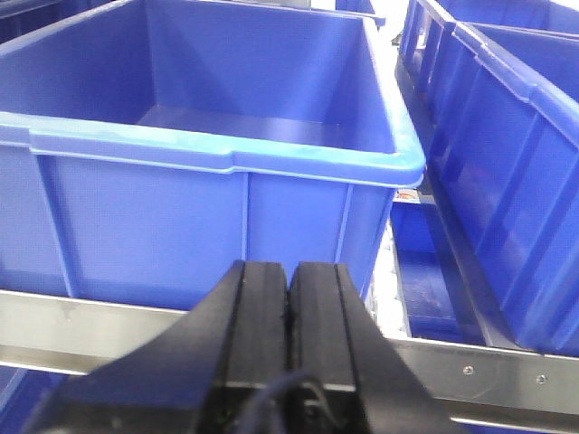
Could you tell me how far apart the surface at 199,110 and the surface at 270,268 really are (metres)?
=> 0.645 meters.
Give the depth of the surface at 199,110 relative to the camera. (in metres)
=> 0.724 meters.
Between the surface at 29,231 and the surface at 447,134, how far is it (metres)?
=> 0.477 meters.
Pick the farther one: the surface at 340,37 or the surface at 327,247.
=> The surface at 340,37.
